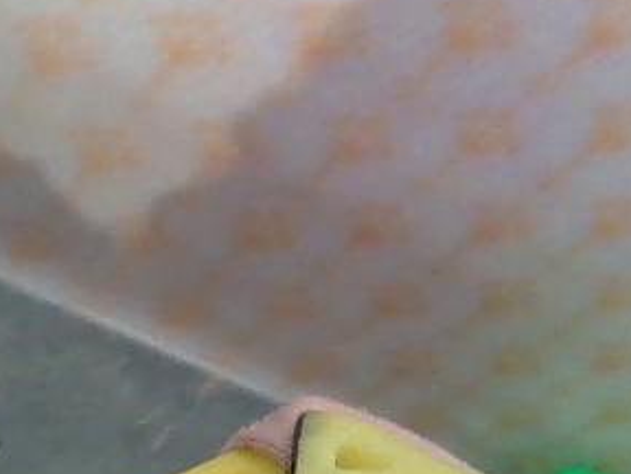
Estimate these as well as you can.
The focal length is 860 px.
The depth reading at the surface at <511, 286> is 746 mm.
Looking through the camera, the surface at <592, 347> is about 806 mm away.
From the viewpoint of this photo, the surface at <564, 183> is 655 mm away.
